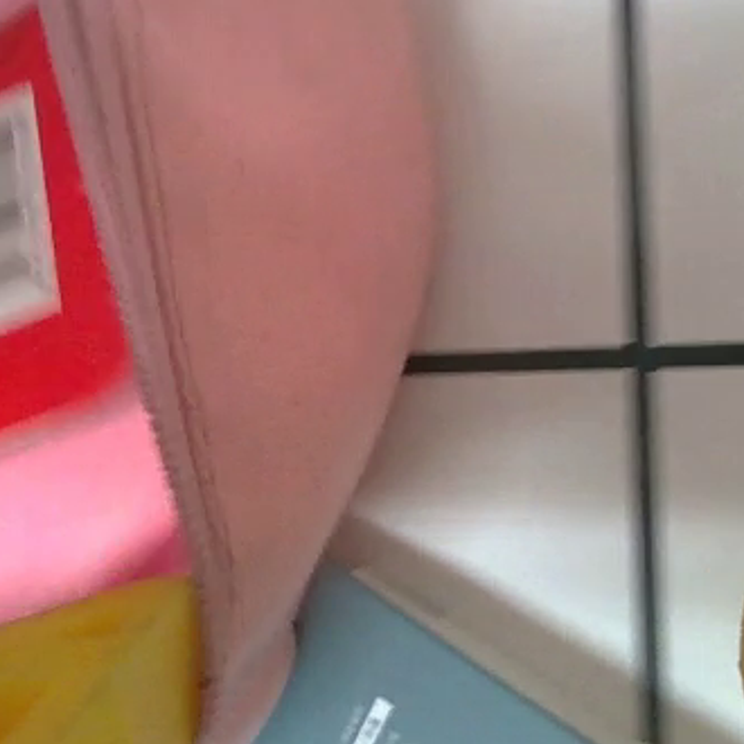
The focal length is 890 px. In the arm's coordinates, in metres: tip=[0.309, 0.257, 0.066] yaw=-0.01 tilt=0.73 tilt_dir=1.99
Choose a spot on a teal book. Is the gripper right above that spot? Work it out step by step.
Teal book: at (391, 729)
Where the gripper would land: (595, 562)
Offset right in the image ≈ -0.031 m
Offset up in the image ≈ -0.024 m
Image right, in the arm's axes = (cos(yaw), sin(yaw)) = (cos(-0.01), sin(-0.01)) = (1.000, -0.010)
Image up, in the arm's axes = (-sin(yaw), cos(yaw)) = (0.010, 1.000)
Move = offset right × image right + offset up × image up = -0.031 × (1.000, -0.010) + (-0.024) × (0.010, 1.000) = (-0.031, -0.024) m
Goal = tip + move = (0.309, 0.257) + (-0.031, -0.024) = (0.278, 0.233) m
Length of the move = √((-0.031)² + (-0.024)²) = 0.039 m
Lined up (within 0.02 m)? 0.039 ≥ 0.02, so no
